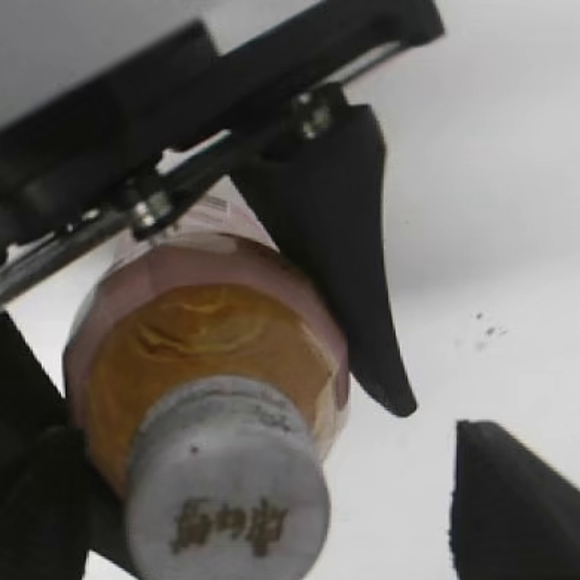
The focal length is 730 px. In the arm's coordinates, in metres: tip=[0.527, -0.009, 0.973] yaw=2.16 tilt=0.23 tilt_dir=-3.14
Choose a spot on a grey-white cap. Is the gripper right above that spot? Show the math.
Grey-white cap: at (228, 512)
Where the gripper would land: (275, 482)
Offset right in the image ≈ -0.008 m
Offset up in the image ≈ 0.006 m (measured parallel to the ground, though from here the point appears below the landing spot)
Image right, in the arm's axes = (cos(yaw), sin(yaw)) = (cos(2.16), sin(2.16)) = (-0.556, 0.831)
Image up, in the arm's axes = (-sin(yaw), cos(yaw)) = (-0.831, -0.556)
Move = offset right × image right + offset up × image up = -0.008 × (-0.556, 0.831) + 0.006 × (-0.831, -0.556) = (-0.001, -0.010) m
New position = tip + move = (0.527, -0.009) + (-0.001, -0.010) = (0.526, -0.019) m
Length of the move = √((-0.001)² + (-0.010)²) = 0.010 m
Lined up (within 0.02 m)? 0.010 < 0.02, so yes
